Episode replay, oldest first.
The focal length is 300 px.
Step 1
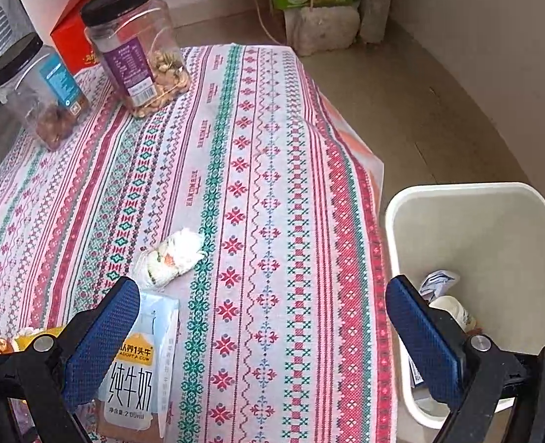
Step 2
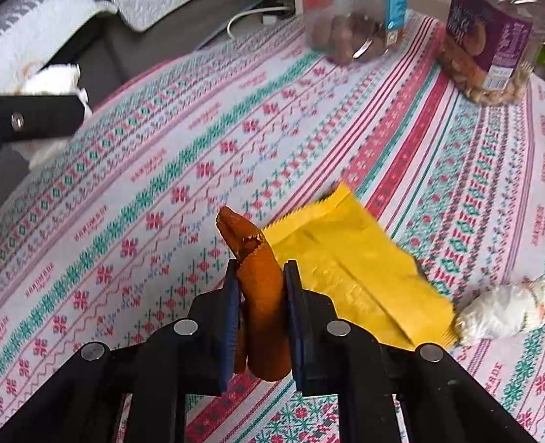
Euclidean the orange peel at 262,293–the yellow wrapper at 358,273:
8.5 centimetres
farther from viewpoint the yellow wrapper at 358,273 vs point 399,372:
the yellow wrapper at 358,273
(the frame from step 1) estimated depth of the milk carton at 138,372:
18.0 centimetres
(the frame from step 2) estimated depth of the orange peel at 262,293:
10.1 centimetres
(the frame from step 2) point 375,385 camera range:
5.8 centimetres
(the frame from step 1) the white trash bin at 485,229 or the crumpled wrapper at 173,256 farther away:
the white trash bin
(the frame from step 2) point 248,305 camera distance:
10.1 centimetres
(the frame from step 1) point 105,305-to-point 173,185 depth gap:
21.9 centimetres
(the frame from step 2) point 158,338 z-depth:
7.2 centimetres
